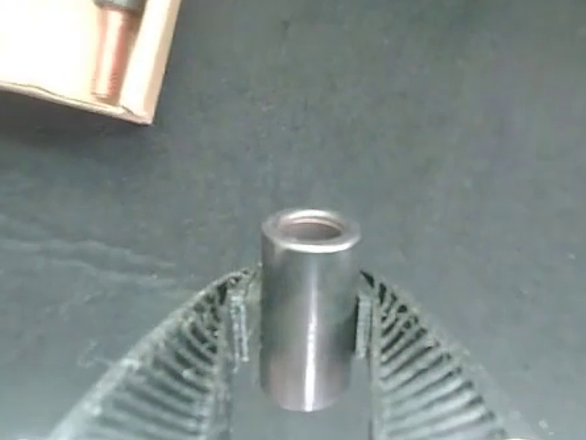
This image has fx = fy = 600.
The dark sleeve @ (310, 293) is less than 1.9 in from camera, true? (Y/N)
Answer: N.
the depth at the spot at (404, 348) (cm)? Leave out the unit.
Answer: 10.2
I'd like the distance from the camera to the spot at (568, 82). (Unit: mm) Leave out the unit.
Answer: 257
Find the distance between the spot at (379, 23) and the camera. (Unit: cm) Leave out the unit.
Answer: 24.7
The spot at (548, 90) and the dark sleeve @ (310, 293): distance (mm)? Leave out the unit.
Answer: 194
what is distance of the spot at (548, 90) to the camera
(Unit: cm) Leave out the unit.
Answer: 25.7
